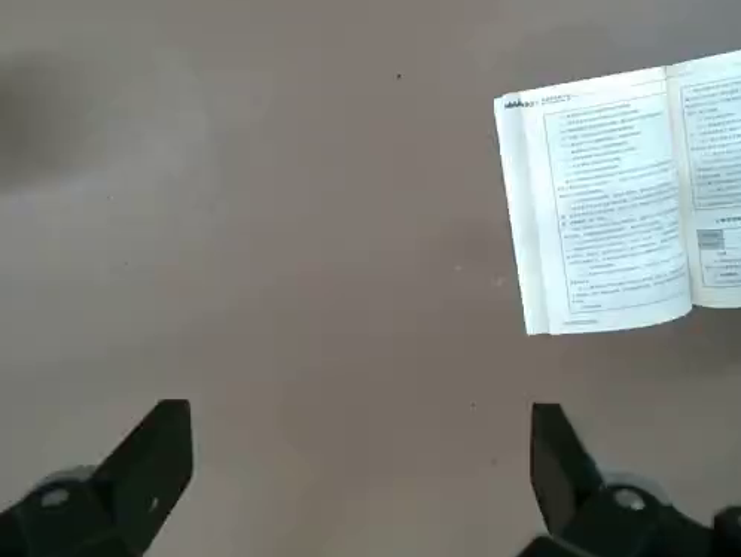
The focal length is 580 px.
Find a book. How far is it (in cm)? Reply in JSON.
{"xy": [679, 188], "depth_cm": 55.2}
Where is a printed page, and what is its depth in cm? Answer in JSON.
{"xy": [592, 188], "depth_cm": 52.9}
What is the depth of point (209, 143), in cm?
54.7
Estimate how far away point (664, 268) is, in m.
0.544
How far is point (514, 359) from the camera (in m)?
0.590
